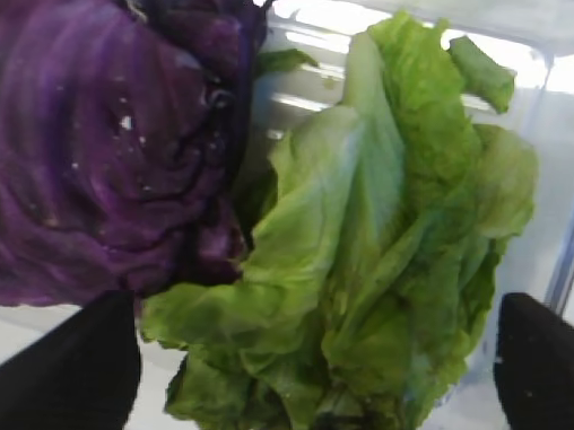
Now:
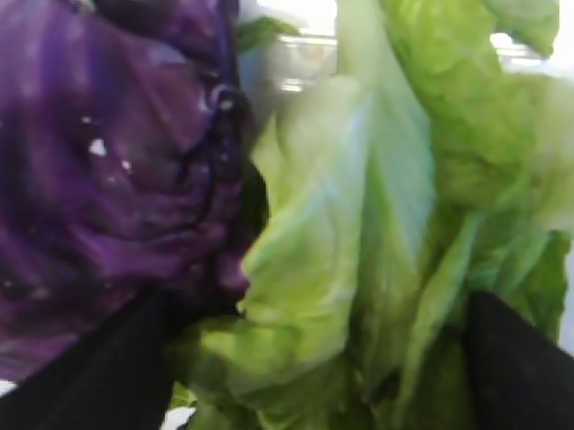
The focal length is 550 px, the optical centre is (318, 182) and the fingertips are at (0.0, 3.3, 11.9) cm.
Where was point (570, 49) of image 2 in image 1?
[519, 110]
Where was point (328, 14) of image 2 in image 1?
[342, 55]
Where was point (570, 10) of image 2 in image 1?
[526, 79]
